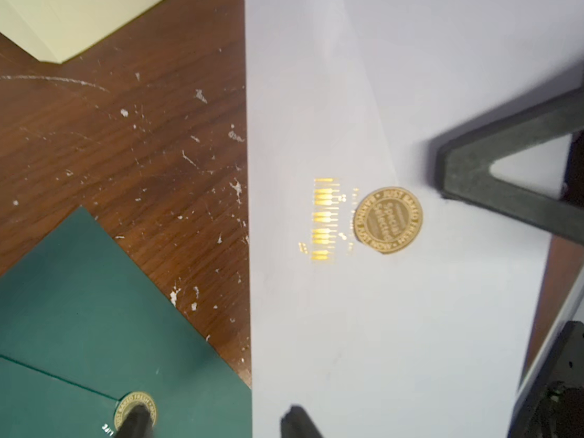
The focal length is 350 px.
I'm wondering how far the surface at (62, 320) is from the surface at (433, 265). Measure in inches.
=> 7.2
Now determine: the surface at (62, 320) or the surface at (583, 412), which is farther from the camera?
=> surface at (583, 412)
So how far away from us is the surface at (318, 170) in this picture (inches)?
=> 5.0
